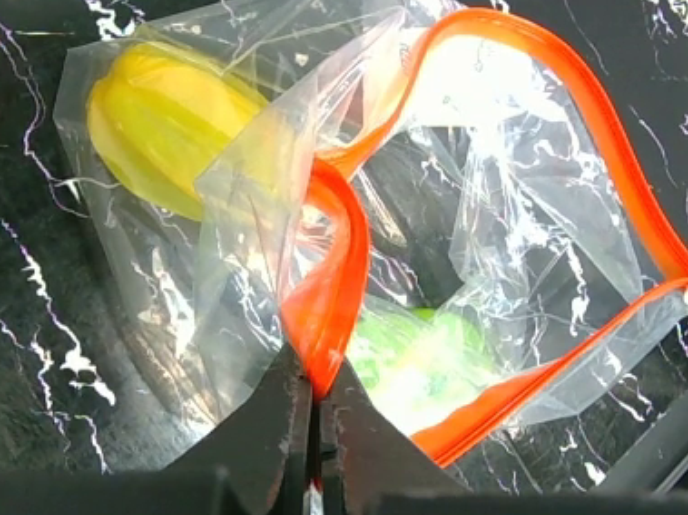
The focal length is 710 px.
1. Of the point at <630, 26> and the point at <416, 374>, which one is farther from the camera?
point at <630, 26>
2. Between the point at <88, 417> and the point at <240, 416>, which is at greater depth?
point at <88, 417>
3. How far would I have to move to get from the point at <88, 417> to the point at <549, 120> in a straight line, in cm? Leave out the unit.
26.5
